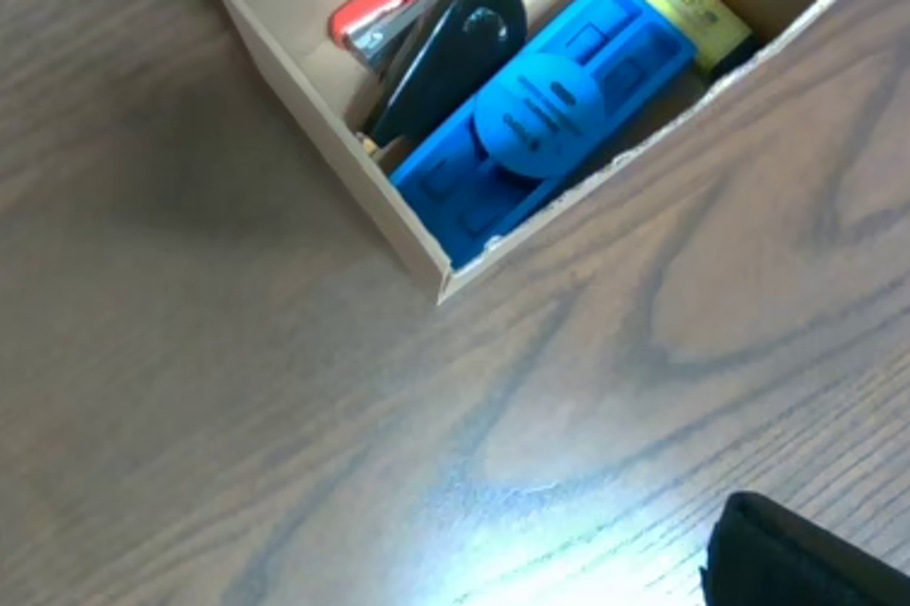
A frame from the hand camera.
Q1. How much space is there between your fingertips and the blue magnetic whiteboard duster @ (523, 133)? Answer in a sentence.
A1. The distance from the fingertips to the blue magnetic whiteboard duster @ (523, 133) is 25.2 centimetres.

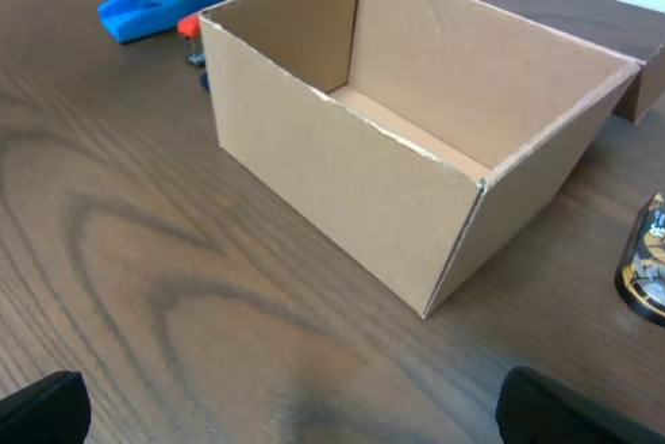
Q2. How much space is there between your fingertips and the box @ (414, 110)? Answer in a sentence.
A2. The distance from the fingertips to the box @ (414, 110) is 27.3 centimetres.

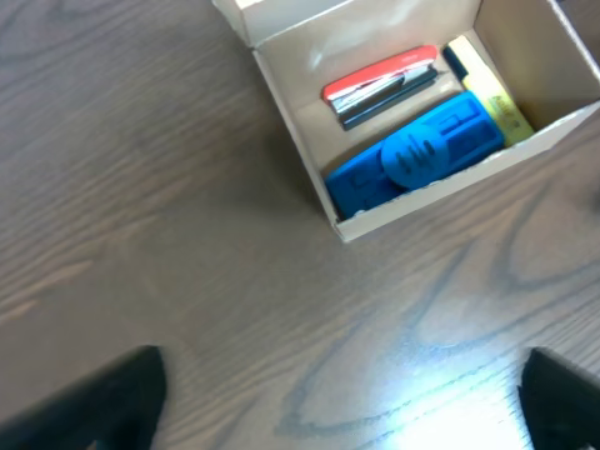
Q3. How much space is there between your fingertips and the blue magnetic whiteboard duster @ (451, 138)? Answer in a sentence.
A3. The distance from the fingertips to the blue magnetic whiteboard duster @ (451, 138) is 26.8 centimetres.

